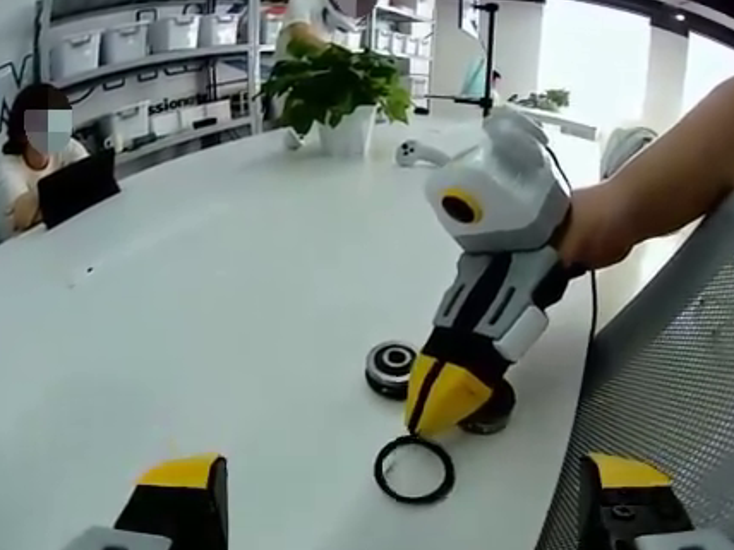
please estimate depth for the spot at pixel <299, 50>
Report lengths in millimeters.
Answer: 757 millimeters
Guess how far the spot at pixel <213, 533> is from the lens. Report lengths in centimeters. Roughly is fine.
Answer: 7 centimeters
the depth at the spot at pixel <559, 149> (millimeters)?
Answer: 1070 millimeters
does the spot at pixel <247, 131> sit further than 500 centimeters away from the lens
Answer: no
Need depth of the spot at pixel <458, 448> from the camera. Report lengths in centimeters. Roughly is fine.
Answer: 20 centimeters
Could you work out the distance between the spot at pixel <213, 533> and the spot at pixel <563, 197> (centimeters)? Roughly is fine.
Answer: 23 centimeters
